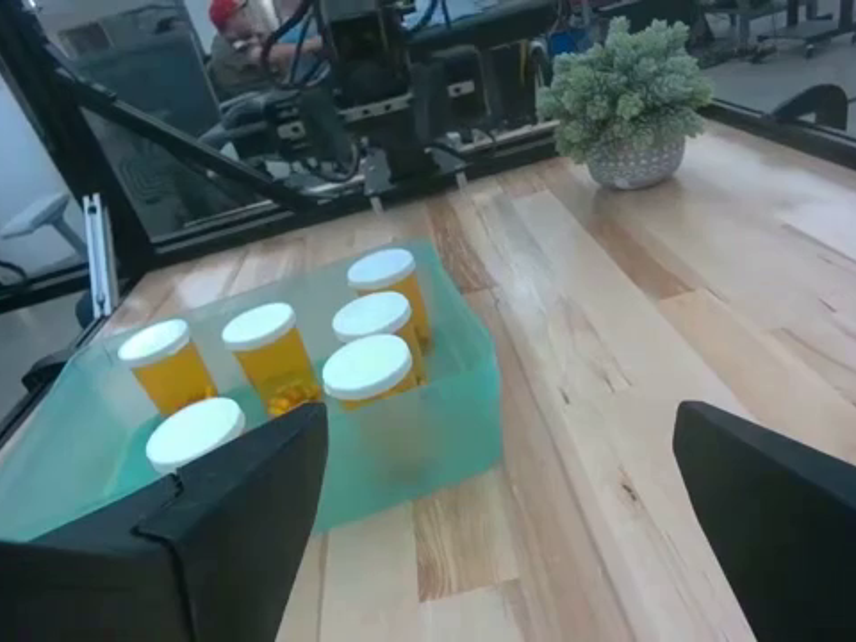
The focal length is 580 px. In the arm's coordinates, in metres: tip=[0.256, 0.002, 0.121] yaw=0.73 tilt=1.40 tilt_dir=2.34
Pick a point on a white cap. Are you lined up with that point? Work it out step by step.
White cap: at (205, 425)
Where the gripper would land, going straight down: below the picture
Gap right in the picture ≈ -0.142 m
Gap up in the picture ≈ 0.120 m
Picture right, in the arm's axes = (cos(yaw), sin(yaw)) = (cos(0.73), sin(0.73)) = (0.745, 0.667)
Picture up, in the arm's axes = (-sin(yaw), cos(yaw)) = (-0.667, 0.745)
Move = gap right · picture right + gap up · picture up = -0.142 · (0.745, 0.667) + 0.120 · (-0.667, 0.745) = (-0.186, -0.005) m
Goal = tip + move = (0.256, 0.002) + (-0.186, -0.005) = (0.070, -0.003) m
Distance to move = √((-0.186)² + (-0.005)²) = 0.186 m
Lined up (within 0.02 m)? 0.186 ≥ 0.02, so no
